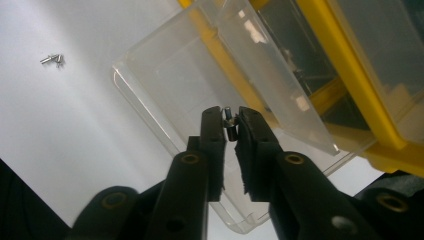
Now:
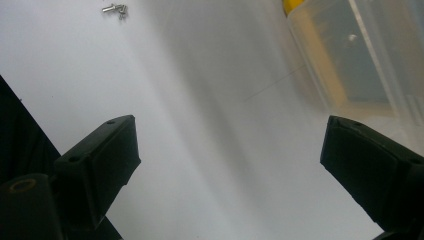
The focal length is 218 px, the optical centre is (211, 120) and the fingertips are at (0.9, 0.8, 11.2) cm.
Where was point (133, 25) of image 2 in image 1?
[70, 70]
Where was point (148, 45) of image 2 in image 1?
[86, 84]
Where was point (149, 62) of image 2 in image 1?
[89, 98]
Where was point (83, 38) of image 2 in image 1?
[30, 86]
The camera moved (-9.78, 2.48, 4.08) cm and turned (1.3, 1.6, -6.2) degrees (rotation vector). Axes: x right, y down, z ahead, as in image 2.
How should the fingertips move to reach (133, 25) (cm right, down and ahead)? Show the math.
Same point in image 1: (70, 70)
Lens distortion: small
Corrected for the turn = (70, 70) rotated by (-1.3, -1.6, 6.2) degrees = (68, 59)
Disparity in x = 68 − 133 = -65 px
Pixels from centre = 68 − 211 = -143 px
Depth = (focal length × move right − pixels from centre × move ahead) / disparity = (218 × (-9.78) − (-143) × 4.08) / (-65) = (-2132.04 − (-583.44)) / (-65) = -1548.6 / (-65) = 23.8 cm
Right of the camera ≈ -8.6 cm
Down from the camera ≈ -10.5 cm
From the fingertips = (right, down, depth) − fingertips = (-8.6, -10.5, 23.8) − (0.9, 0.8, 11.2) = (-9.5, -11.3, 12.6) cm
Between the fingers? no
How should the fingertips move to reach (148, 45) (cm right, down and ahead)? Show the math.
Same point in image 1: (86, 84)
Lens distortion: small
Corrected for the turn = (86, 84) rotated by (-1.3, -1.6, 6.2) degrees = (83, 75)
Disparity in x = 83 − 148 = -65 px
Pixels from centre = 83 − 211 = -128 px
Depth = (focal length × move right − pixels from centre × move ahead) / disparity = (218 × (-9.78) − (-128) × 4.08) / (-65) = (-2132.04 − (-522.24)) / (-65) = -1609.8 / (-65) = 24.8 cm
Right of the camera = (x − centre x) × depth / focal length = (148 − 211) × 24.8 / 218 = -7.2 cm
Down from the camera = (y − centre y) × depth / focal length = (45 − 120) × 24.8 / 218 = -8.5 cm
From the fingertips = (right, down, depth) − fingertips = (-7.2, -8.5, 24.8) − (0.9, 0.8, 11.2) = (-8.1, -9.3, 13.6) cm
Between the fingers? no
